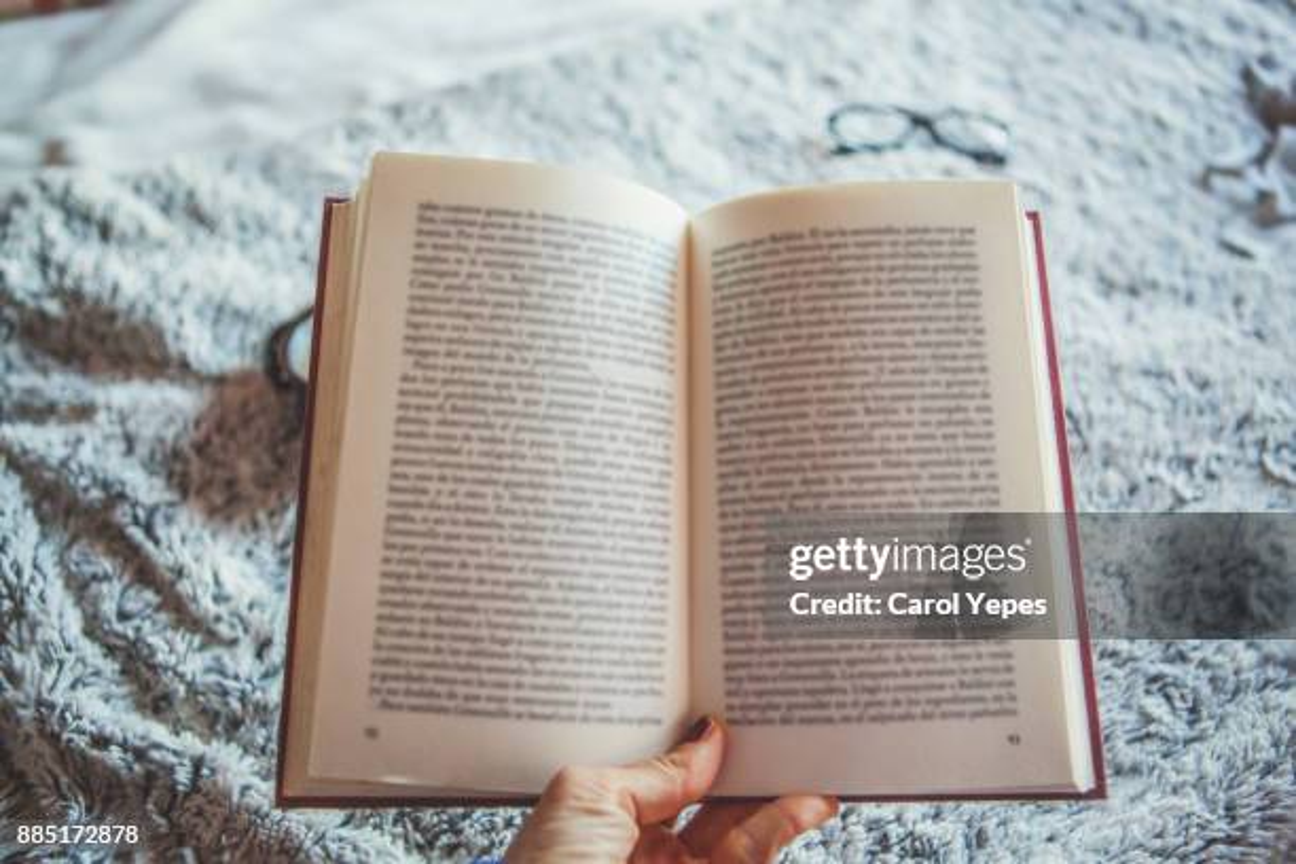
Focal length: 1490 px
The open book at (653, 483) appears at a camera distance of 50 centimetres.
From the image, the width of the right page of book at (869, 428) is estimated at 12 centimetres.
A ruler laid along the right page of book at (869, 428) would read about 21 centimetres.
